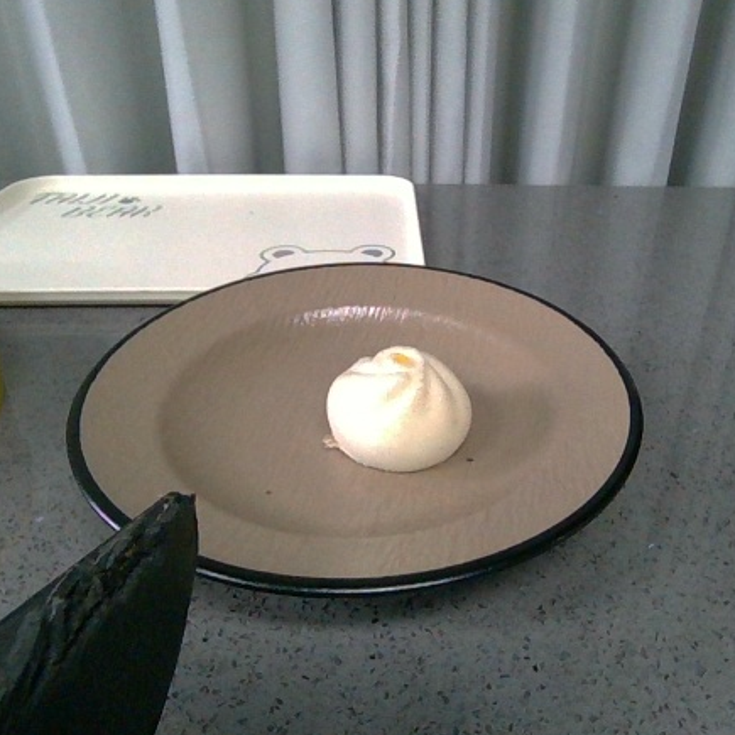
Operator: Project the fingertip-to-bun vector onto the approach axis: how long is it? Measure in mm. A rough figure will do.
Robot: 133mm.
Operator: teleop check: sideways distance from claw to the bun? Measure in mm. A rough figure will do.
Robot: 7mm to the left.
